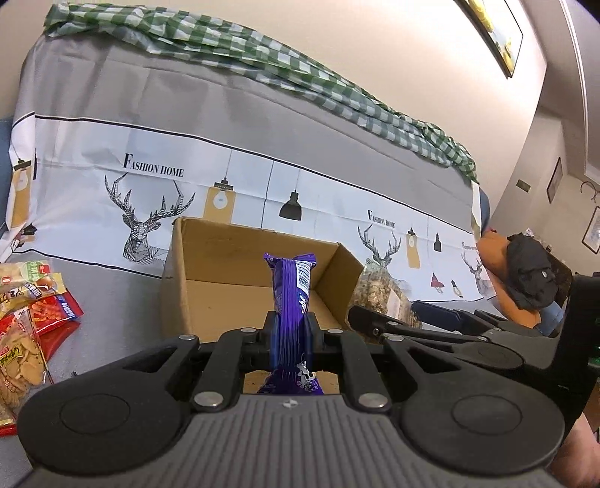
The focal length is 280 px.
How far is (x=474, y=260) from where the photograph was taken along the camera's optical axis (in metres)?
1.049

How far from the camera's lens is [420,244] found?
2.845 ft

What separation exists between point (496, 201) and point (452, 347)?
212.3 centimetres

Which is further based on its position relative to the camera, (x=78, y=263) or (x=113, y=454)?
(x=78, y=263)

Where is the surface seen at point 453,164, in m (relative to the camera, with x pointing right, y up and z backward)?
(0.666, 0.356, -0.981)

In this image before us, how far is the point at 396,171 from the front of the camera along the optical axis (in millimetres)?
796

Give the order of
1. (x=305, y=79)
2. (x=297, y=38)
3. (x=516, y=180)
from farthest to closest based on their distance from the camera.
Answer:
(x=516, y=180) > (x=297, y=38) > (x=305, y=79)

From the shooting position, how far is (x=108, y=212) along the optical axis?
1.436ft

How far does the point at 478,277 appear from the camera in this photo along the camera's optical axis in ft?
3.318

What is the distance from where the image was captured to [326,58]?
694 mm

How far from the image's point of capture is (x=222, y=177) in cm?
54.2

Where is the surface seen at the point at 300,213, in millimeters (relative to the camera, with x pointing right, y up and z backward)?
(16, 86, -644)

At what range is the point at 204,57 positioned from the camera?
0.441 m

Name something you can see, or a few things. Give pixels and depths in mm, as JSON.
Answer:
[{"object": "open cardboard box", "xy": [224, 263], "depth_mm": 402}, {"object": "purple snack packet", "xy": [291, 297], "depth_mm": 141}]

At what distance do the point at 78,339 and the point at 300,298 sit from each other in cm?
28.8

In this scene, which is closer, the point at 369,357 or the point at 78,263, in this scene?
the point at 369,357

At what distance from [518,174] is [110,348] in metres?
3.479

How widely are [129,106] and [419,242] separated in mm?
897
